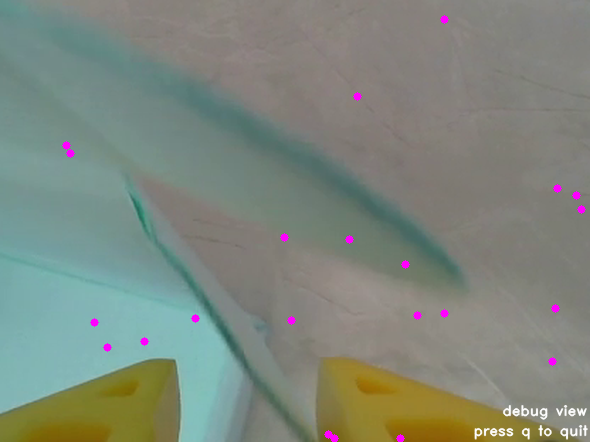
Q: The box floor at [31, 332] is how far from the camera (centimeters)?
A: 20.6 cm.
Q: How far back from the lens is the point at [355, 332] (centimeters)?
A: 19.2 cm.
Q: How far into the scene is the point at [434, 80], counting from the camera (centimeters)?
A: 20.2 cm.
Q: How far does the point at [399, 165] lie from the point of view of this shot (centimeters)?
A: 19.9 cm.
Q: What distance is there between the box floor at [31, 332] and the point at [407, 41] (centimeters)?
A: 17.8 cm.
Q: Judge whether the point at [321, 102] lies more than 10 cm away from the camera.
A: Yes.
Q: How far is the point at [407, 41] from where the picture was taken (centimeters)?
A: 20.6 cm.
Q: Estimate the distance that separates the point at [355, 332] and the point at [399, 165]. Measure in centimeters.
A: 5.9 cm.
